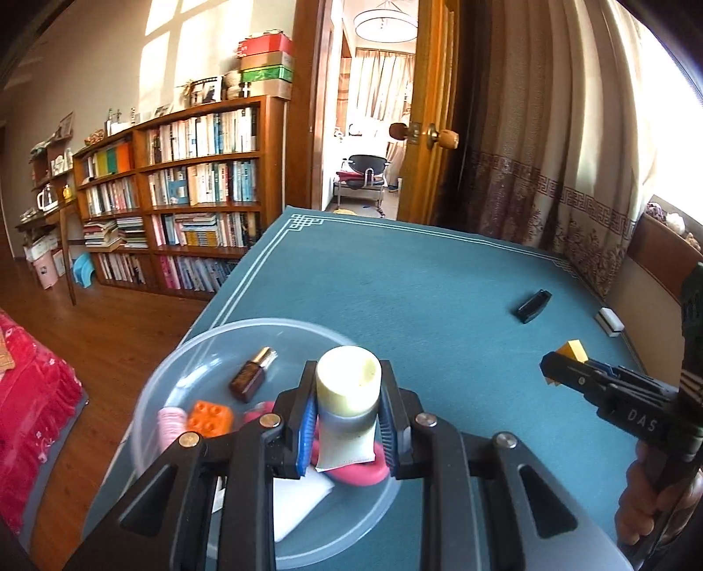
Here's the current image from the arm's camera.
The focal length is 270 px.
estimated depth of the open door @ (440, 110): 22.4 in
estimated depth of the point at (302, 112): 40.9 in
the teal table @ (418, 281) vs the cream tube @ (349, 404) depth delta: 12.1 in
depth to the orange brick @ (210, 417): 7.3 in
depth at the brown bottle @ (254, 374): 8.9 in
